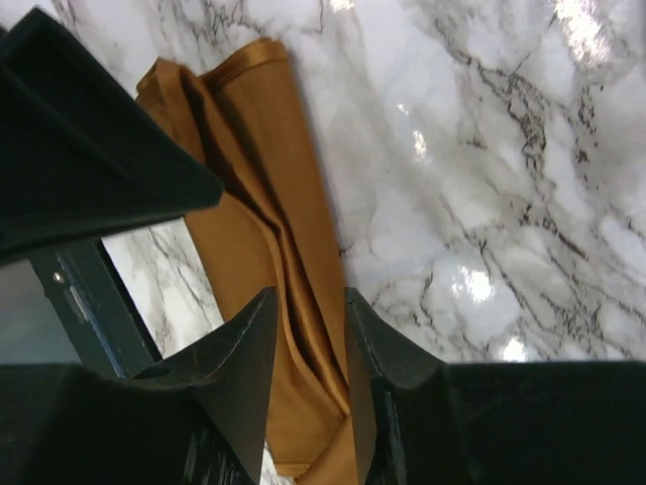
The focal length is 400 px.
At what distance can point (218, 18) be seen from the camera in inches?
7.83

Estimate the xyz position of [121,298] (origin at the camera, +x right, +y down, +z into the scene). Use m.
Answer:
(-0.173, 0.046, 0.335)

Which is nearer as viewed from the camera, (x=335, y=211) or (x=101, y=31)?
(x=335, y=211)

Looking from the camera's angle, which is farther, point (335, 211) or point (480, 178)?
point (335, 211)

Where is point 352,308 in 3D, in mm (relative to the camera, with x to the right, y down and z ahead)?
(8, 19, 119)

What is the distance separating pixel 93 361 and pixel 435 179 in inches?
15.08

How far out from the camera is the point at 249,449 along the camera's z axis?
9.3 cm

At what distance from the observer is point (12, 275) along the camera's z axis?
437 millimetres

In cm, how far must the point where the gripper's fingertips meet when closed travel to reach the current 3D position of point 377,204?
5.9

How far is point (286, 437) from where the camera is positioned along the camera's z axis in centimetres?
23.7

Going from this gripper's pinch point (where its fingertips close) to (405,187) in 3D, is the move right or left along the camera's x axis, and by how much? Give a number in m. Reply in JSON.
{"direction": "right", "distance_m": 0.041}

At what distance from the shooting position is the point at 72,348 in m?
0.407

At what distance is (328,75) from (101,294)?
0.949ft

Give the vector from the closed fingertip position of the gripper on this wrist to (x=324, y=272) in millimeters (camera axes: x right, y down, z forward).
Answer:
(5, -6, 47)

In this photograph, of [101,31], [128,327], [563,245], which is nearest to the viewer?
[563,245]

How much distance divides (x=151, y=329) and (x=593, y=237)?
0.306 meters

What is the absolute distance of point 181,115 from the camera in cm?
17.6

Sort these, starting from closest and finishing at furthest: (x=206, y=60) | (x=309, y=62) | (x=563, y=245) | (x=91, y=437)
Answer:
(x=91, y=437)
(x=563, y=245)
(x=309, y=62)
(x=206, y=60)

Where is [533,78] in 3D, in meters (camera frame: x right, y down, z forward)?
(0.073, -0.058, 0.138)

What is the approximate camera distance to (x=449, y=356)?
0.187 m

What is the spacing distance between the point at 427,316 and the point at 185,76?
157 millimetres

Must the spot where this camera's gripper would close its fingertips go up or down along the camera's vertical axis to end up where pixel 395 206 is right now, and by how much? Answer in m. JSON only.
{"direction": "up", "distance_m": 0.037}

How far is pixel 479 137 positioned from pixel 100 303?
0.344 meters

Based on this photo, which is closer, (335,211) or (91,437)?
(91,437)

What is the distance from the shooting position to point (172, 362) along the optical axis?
81 millimetres

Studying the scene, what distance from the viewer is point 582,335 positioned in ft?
0.506

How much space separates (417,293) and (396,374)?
0.119 meters
